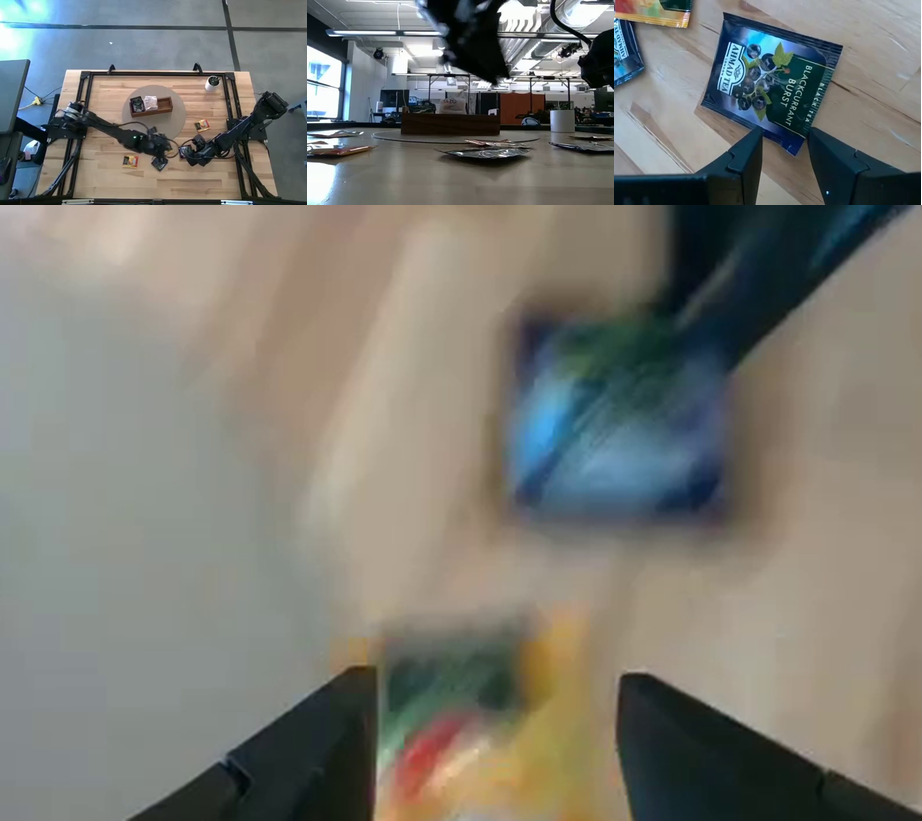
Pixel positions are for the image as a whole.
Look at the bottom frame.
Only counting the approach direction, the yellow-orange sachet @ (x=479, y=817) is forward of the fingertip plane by 2 inches.
